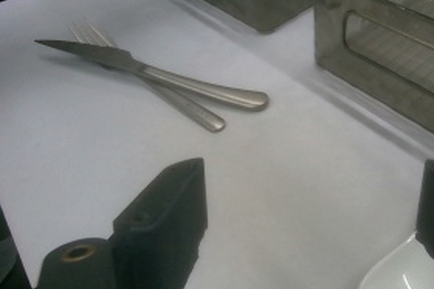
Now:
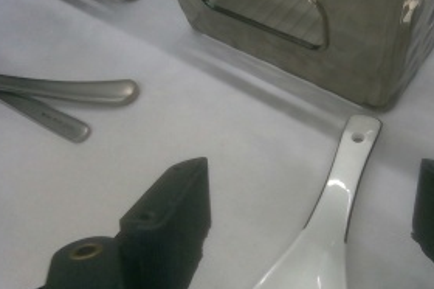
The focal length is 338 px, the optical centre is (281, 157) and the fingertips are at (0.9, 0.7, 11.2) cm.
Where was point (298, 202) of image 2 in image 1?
[404, 213]
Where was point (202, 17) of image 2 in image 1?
[331, 56]
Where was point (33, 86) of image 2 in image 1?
[183, 82]
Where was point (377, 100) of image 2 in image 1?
out of view
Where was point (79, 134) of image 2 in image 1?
[216, 126]
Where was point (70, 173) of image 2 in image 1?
[206, 154]
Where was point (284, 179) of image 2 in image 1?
[392, 193]
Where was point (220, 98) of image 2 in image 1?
[338, 121]
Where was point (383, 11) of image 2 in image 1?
out of view
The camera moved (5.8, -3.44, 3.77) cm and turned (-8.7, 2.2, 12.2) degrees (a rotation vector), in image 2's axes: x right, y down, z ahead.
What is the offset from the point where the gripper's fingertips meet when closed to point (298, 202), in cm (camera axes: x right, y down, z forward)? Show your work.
In image 1: (404, 213)
Lens distortion: small
Without the rotation = (404, 213) rotated by (8.7, -2.2, -12.2) degrees = (392, 136)
Disparity in x = 392 - 298 = 94 px
Pixels from centre = 392 - 281 = 111 px
Depth = (focal length * move right - pixels from centre * move ahead) / disparity = (338 * 5.8 - 111 * 3.77) / 94 = (1960.4 - 418.47) / 94 = 1541.93 / 94 = 16.4 cm
Right of the camera = (x - centre x) * depth / focal length = (298 - 281) * 16.4 / 338 = 0.8 cm
Down from the camera = (y - centre y) * depth / focal length = (202 - 157) * 16.4 / 338 = 2.2 cm
From the fingertips = (right, down, depth) - fingertips = (0.8, 2.2, 16.4) - (0.9, 0.7, 11.2) = (-0.1, 1.5, 5.2) cm
Is that point where the fingertips would close? no
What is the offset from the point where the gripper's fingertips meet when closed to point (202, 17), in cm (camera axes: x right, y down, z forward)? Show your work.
In image 1: (331, 56)
Lens distortion: small
Without the rotation = (331, 56) rotated by (8.7, -2.2, -12.2) degrees = (291, -10)
Disparity in x = 291 - 202 = 89 px
Pixels from centre = 291 - 281 = 10 px
Depth = (focal length * move right - pixels from centre * move ahead) / disparity = (338 * 5.8 - 10 * 3.77) / 89 = (1960.4 - 37.7) / 89 = 1922.7 / 89 = 21.6 cm
Right of the camera = (x - centre x) * depth / focal length = (202 - 281) * 21.6 / 338 = -5.0 cm
Down from the camera = (y - centre y) * depth / focal length = (17 - 157) * 21.6 / 338 = -8.9 cm
From the fingertips = (right, down, depth) - fingertips = (-5.0, -8.9, 21.6) - (0.9, 0.7, 11.2) = (-5.9, -9.6, 10.4) cm
Is that point where the fingertips would close? no
